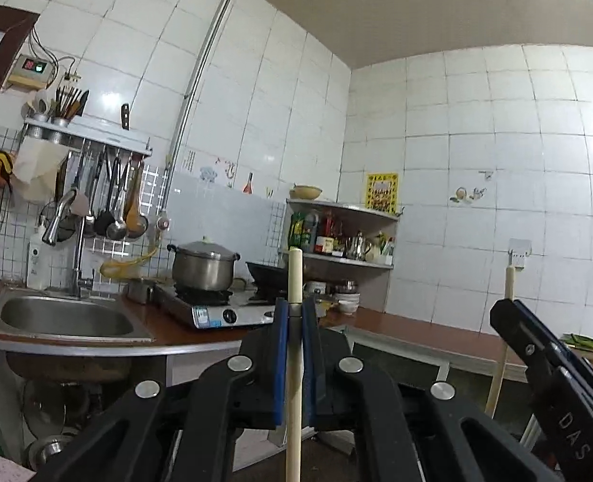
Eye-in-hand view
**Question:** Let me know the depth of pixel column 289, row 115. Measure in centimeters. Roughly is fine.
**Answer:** 185 cm, roughly.

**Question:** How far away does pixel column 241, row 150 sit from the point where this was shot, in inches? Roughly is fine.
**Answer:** Estimated at 63 in.

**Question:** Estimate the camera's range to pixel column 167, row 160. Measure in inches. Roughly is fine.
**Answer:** The depth is 50 in.

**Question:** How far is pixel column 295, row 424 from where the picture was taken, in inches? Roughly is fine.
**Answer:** I'd say 4 in.

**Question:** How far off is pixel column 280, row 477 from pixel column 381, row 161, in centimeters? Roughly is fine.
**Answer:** It comes to 207 cm.

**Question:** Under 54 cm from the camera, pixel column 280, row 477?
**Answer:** no

